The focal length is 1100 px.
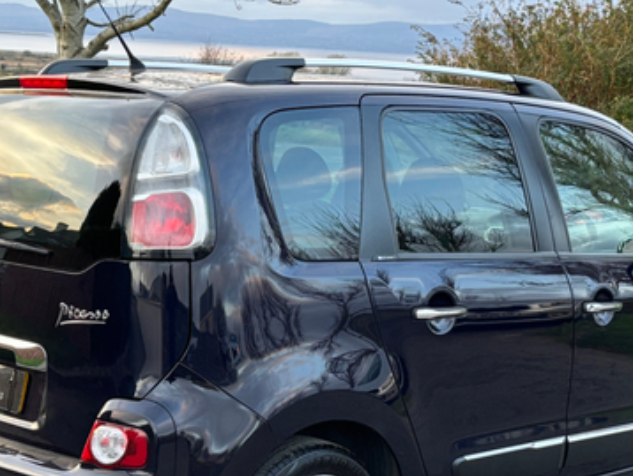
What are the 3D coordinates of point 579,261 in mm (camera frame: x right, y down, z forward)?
(1022, 90, 4265)

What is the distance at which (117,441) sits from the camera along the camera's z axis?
3.06 m

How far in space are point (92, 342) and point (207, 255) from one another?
414mm

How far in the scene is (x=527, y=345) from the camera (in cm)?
399

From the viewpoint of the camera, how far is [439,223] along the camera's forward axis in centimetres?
383

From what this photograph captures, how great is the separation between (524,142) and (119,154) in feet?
5.59

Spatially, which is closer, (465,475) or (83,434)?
(83,434)

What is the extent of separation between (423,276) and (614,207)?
4.21 feet

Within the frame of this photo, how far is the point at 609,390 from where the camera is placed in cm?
435

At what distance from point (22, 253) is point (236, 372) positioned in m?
0.77

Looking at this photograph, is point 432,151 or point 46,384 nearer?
point 46,384

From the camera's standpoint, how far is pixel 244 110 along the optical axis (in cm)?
341

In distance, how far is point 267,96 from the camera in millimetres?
3509

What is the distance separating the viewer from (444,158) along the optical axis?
3.95 metres

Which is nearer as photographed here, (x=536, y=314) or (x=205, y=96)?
(x=205, y=96)

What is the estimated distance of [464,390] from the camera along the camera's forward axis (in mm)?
3772

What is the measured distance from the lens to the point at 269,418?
319cm

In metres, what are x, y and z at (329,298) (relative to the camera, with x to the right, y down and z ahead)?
(0.04, 0.19, 3.41)

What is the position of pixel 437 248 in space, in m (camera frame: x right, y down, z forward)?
(0.42, 0.04, 3.79)

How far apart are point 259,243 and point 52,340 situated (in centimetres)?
68

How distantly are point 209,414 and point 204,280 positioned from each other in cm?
38
